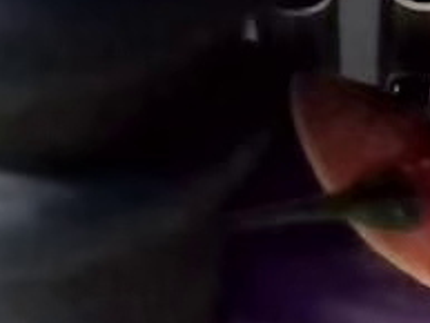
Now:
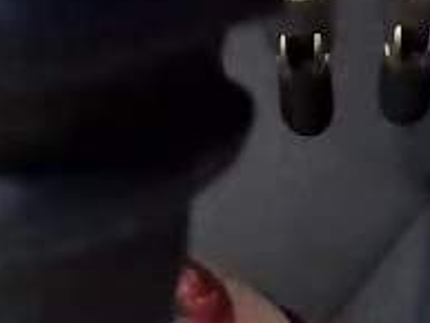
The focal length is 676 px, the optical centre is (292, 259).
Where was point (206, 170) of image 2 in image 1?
on the gripper
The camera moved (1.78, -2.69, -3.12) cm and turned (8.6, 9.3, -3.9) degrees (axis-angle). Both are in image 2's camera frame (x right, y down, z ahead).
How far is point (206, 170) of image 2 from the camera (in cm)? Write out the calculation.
In image 1: it moves with the camera, so can't triangulate
Estimated depth ≈ 6.1 cm
